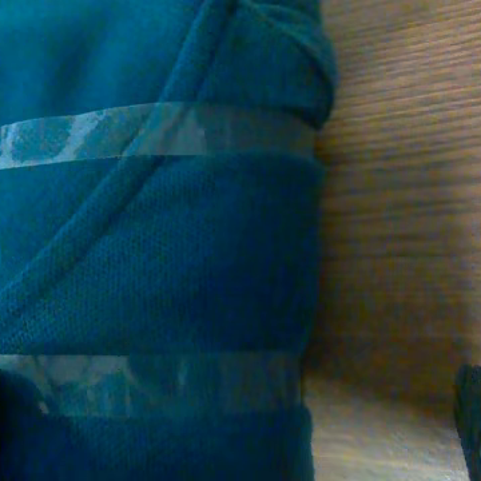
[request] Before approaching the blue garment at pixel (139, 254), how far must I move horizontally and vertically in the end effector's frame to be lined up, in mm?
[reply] left by 15mm and up by 31mm
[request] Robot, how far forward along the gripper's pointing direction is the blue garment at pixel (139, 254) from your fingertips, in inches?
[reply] 0.3in
